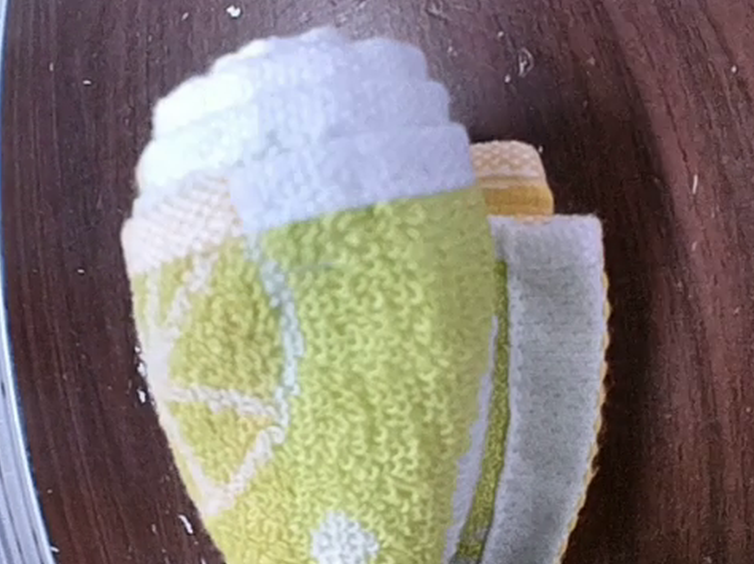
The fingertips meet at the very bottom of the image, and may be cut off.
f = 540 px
| fingertip-to-roll at x=320, y=390 lateral offset (millimetres; positive means right) | -2 |
